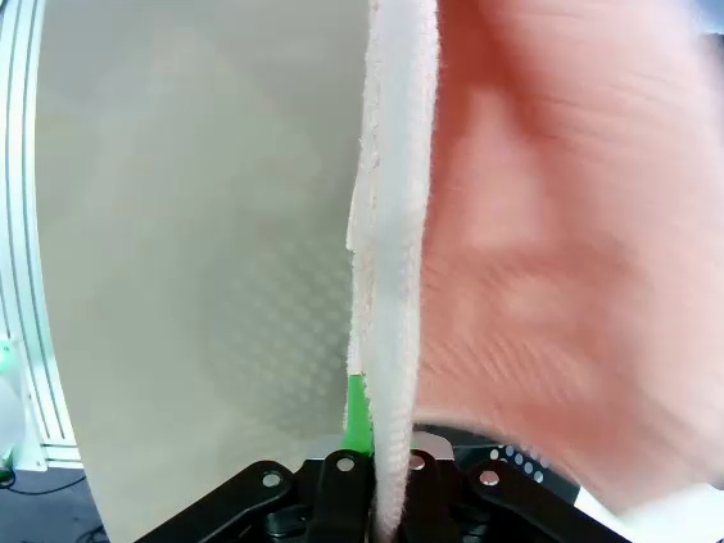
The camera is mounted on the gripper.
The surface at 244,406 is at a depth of 53 cm.
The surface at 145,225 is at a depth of 46 cm.
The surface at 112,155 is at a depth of 44 cm.
